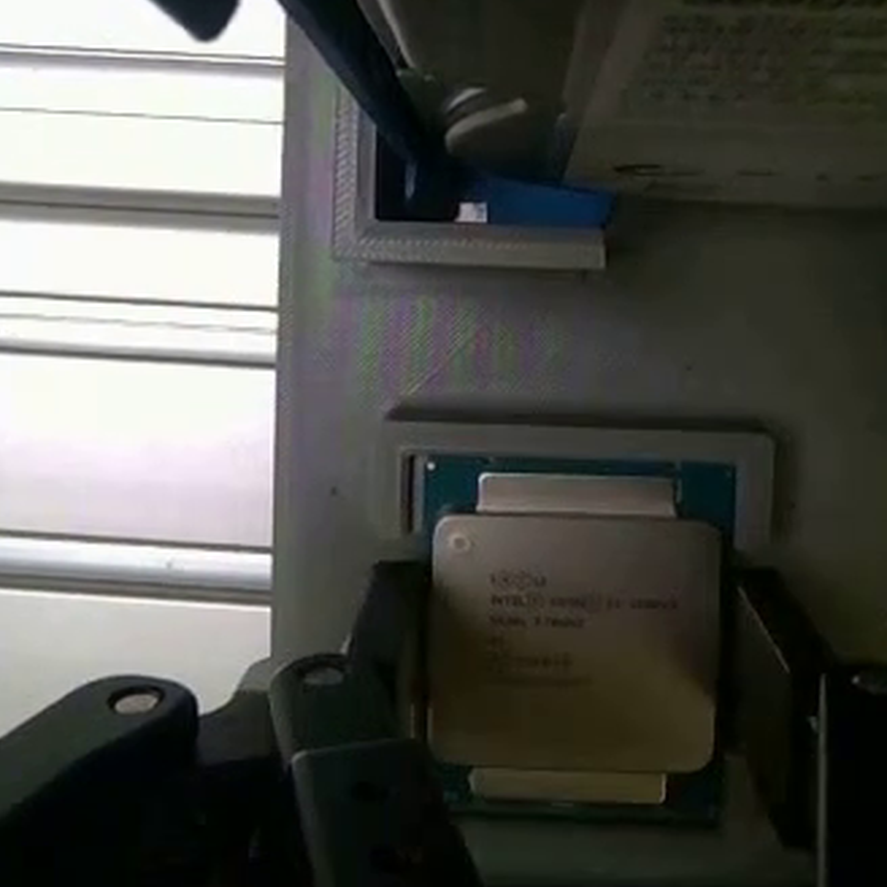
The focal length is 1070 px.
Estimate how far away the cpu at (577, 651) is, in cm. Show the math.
True span: about 5.1 cm
Opposite edges: (577, 461), (577, 812)
Span in the image = 812 - 461 = 351 px
Depth = focal length * true span / span in the image = 1070 * 5.1 / 351 = 15.5 cm
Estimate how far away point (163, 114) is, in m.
0.17
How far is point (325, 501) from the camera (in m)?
0.17
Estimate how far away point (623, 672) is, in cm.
14.9
